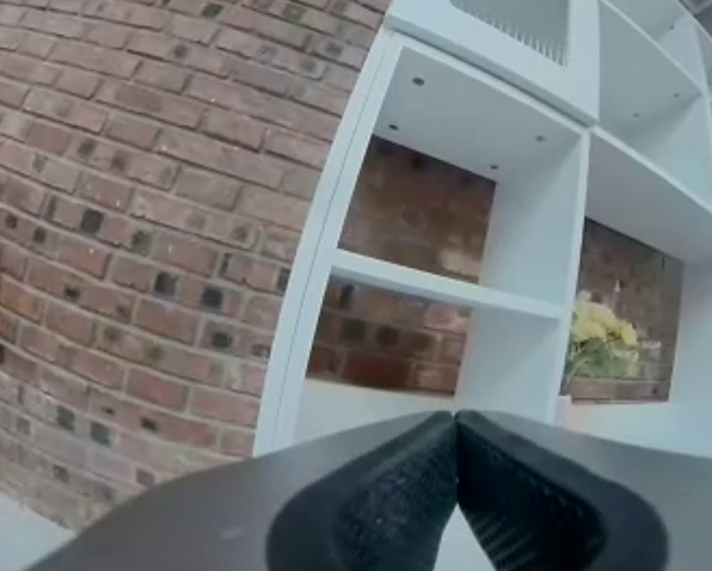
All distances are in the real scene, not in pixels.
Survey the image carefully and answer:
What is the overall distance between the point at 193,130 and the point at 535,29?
58.3 centimetres

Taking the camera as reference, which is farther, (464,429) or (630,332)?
(630,332)

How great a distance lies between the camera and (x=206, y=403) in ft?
1.86

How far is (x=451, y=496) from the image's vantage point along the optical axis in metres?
0.10

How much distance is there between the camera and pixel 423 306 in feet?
2.00

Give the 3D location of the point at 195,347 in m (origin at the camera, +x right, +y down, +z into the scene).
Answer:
(-0.273, 0.106, 0.565)

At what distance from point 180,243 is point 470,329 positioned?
19.96 inches

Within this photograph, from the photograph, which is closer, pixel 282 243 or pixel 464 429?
pixel 464 429

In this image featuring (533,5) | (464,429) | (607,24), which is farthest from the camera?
(607,24)

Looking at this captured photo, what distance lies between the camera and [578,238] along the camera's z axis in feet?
1.03

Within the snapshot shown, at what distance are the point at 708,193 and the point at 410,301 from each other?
0.65 meters

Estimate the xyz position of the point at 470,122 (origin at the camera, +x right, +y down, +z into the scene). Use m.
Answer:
(0.145, -0.221, 0.383)

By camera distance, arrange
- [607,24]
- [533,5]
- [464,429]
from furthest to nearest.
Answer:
[607,24]
[533,5]
[464,429]

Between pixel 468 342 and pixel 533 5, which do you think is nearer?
pixel 533 5

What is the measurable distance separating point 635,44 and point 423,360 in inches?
30.31

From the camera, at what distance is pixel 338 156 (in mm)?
281

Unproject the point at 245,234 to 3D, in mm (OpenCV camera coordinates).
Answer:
(-192, -84, 573)

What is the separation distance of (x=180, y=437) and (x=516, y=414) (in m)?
0.55

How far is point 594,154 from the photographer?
362 millimetres

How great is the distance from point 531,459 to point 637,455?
2.7 centimetres

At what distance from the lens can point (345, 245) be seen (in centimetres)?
58.9

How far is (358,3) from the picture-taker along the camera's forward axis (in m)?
0.59

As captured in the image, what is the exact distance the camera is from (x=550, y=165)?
0.37 metres
